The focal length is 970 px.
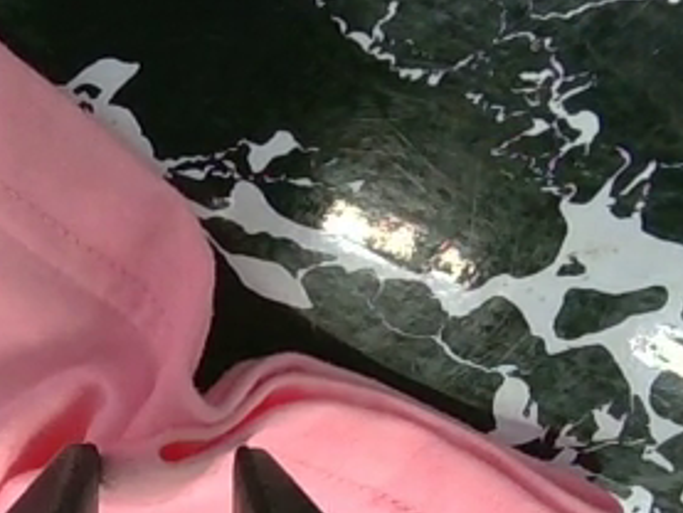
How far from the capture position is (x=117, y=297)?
0.150 m

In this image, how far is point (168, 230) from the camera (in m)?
0.147

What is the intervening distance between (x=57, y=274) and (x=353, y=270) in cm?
4.7

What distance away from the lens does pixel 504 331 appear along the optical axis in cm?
16.7

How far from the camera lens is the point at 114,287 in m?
0.149

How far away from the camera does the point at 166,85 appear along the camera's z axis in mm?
137

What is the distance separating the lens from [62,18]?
130mm

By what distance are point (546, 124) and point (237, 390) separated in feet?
0.204

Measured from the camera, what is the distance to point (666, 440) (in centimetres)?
18.5

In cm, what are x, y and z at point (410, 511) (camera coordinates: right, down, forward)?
(1.2, 4.6, 17.6)

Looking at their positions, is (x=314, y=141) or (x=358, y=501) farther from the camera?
(x=358, y=501)

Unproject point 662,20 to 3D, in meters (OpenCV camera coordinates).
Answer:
(0.042, -0.031, 0.141)

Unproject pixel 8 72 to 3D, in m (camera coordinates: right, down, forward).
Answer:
(-0.046, -0.026, 0.132)

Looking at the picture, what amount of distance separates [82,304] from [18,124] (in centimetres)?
3.1

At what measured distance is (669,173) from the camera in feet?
0.505

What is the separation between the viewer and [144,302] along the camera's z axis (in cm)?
15.0

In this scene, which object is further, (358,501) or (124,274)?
(358,501)

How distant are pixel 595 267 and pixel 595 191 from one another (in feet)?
0.046

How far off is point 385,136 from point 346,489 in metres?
0.064

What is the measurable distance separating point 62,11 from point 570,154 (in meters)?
0.076
